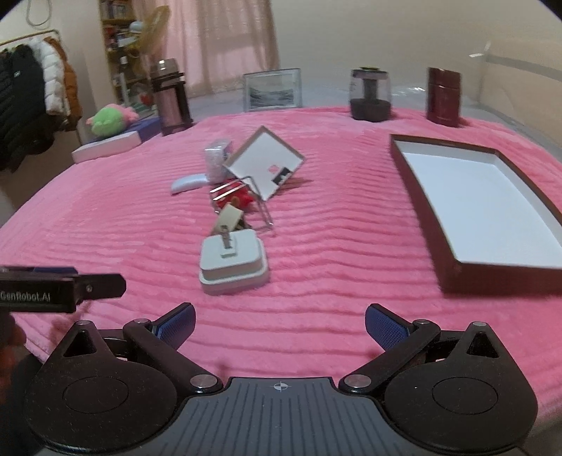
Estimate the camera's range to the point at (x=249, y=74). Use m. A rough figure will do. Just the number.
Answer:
0.85
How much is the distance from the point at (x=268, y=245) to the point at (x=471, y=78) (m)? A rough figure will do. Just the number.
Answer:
1.69
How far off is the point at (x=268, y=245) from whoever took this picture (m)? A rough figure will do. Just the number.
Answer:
0.28
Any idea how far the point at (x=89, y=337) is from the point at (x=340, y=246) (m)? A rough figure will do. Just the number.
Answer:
0.23
